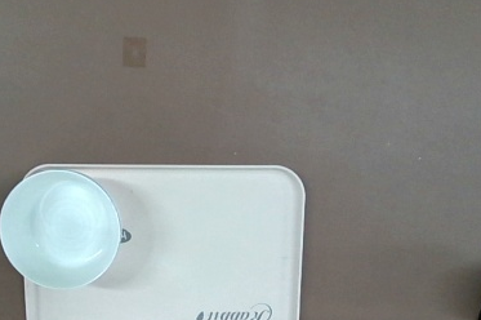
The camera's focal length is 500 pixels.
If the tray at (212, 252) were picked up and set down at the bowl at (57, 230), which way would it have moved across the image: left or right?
Left

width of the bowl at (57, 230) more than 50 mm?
Yes

